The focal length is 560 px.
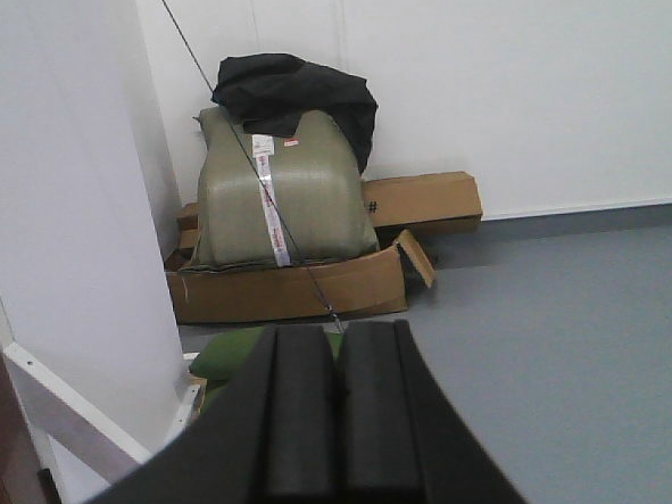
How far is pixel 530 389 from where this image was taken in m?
1.596

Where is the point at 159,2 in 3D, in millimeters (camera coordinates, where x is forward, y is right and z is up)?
(2189, -699, 989)

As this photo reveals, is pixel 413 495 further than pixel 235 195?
No

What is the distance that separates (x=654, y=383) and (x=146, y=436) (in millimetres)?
1332

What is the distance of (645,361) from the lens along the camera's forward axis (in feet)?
5.416

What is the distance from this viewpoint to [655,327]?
180.6 centimetres

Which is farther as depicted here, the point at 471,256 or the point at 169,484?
the point at 471,256

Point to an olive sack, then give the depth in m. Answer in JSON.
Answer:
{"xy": [283, 188], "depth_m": 1.913}

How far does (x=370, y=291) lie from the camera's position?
199.7cm

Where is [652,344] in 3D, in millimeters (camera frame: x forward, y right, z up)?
(1724, 946, -274)

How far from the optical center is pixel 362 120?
7.083 feet

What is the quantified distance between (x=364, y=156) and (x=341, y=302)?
60.8cm

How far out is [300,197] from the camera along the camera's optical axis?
1.910 meters

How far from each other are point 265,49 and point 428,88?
2.250ft

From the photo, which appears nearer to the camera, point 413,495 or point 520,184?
point 413,495

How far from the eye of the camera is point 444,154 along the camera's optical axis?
2.410 metres

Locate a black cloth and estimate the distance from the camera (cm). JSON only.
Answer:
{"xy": [295, 84], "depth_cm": 202.2}

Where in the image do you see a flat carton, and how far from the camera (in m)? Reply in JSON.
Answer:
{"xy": [420, 198], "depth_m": 2.196}

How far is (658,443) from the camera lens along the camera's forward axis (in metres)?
1.362

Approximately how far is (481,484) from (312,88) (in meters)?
2.064
